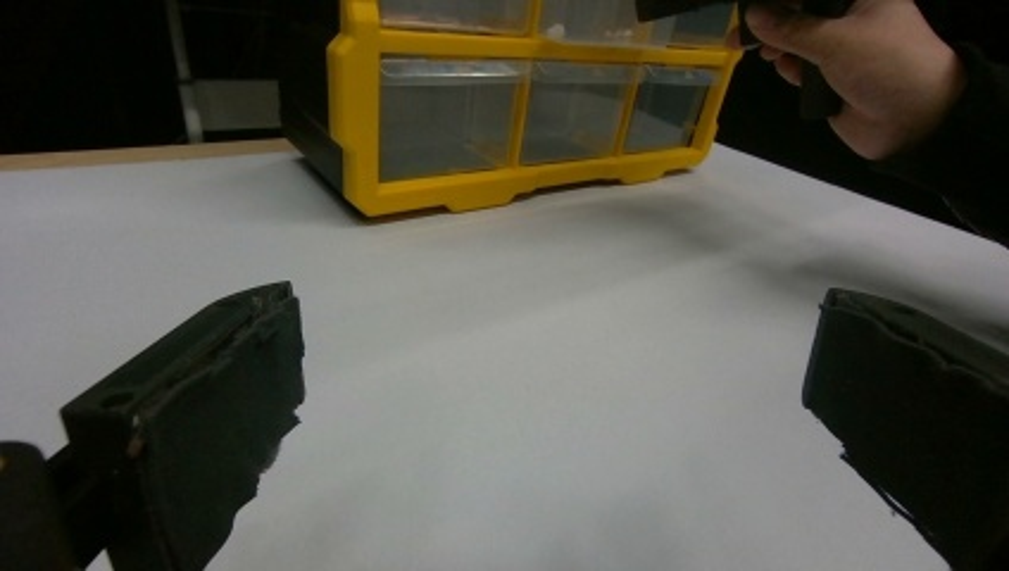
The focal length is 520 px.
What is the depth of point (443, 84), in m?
0.328
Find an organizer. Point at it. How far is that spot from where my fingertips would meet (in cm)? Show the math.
Where the fingertips would meet: pixel (548, 319), depth ~ 11.4 cm
Organizer: pixel (465, 103), depth ~ 35.8 cm
Ahead = object depth - fingertip depth = 35.8 - 11.4 = 24.4 cm
Right of the fingertips ~ -3.7 cm
Down from the fingertips ~ -13.4 cm
Straight-line distance = sqrt(ahead**2 + right**2 + down**2) = sqrt(24.4**2 + (-3.7)**2 + (-13.4)**2) = 28.1 cm
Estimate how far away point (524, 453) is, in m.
0.205
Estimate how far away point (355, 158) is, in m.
0.316
